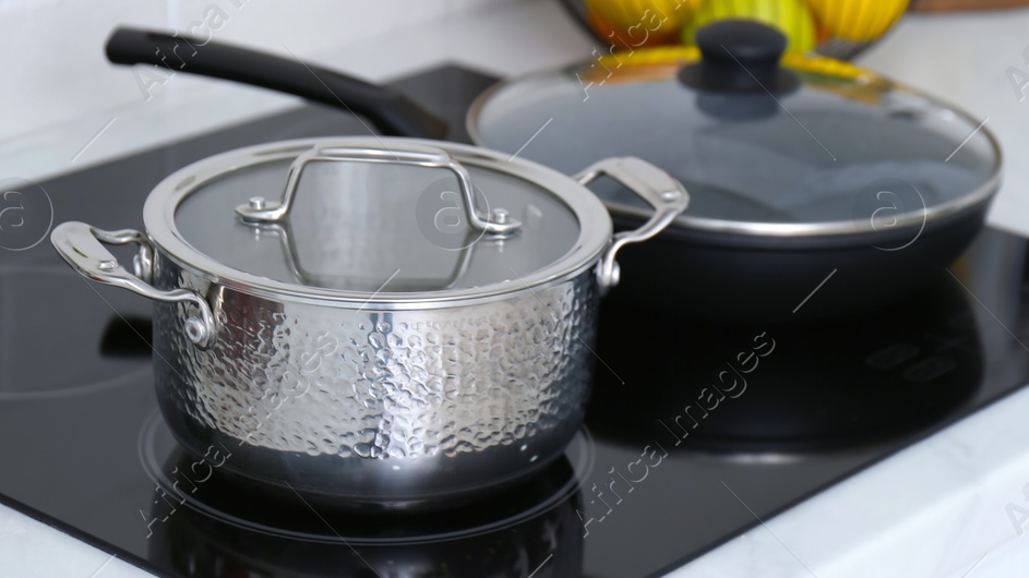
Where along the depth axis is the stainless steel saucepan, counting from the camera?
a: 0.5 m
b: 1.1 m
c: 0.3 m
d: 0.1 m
b
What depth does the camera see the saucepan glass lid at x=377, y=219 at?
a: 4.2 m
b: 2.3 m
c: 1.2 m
c
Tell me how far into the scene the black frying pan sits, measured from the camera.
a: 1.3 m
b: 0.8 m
a
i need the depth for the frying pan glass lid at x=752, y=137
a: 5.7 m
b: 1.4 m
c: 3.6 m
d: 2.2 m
b
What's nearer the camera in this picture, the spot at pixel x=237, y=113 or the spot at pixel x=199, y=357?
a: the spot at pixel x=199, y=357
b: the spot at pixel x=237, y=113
a
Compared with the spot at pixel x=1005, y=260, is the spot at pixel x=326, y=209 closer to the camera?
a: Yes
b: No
a
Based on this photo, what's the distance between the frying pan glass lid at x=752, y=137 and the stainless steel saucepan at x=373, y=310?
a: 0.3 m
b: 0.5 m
a
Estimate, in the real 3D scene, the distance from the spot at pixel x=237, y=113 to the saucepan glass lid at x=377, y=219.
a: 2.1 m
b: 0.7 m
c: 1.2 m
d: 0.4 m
d
